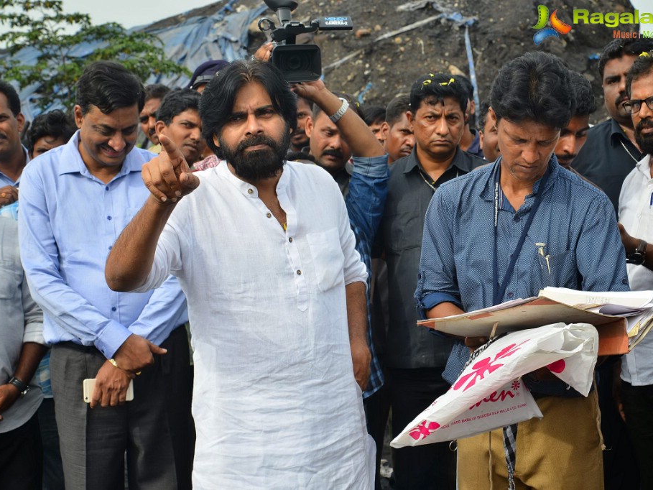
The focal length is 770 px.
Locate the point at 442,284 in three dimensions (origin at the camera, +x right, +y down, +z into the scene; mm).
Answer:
(454, 156, 2998)

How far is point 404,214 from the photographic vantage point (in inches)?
157

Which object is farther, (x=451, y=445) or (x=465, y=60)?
(x=465, y=60)

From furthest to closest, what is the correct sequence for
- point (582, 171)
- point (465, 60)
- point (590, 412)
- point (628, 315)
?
point (465, 60) > point (582, 171) > point (590, 412) > point (628, 315)

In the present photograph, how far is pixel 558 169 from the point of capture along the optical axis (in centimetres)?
294

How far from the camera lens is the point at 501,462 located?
2.87 metres

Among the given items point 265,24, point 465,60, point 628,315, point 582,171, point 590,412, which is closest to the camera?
point 628,315

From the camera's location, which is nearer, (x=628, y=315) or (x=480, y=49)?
(x=628, y=315)

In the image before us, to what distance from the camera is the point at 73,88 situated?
1030cm

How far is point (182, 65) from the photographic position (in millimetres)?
11216

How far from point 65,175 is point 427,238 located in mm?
1714

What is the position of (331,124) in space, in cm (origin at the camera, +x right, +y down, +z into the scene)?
(3, -72, 458)

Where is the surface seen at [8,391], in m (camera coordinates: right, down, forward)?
(-1.46, 0.68, 3.57)

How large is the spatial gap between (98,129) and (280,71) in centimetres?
103

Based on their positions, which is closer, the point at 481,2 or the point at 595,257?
the point at 595,257

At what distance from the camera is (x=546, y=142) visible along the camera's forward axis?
112 inches

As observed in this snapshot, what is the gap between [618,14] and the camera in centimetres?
1196

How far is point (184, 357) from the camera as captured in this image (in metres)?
3.76

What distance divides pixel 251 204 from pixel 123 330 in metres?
0.93

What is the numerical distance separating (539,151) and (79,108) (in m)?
2.18

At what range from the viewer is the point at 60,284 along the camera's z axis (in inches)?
133

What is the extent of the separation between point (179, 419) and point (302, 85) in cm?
169

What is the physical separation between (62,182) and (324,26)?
1.41m
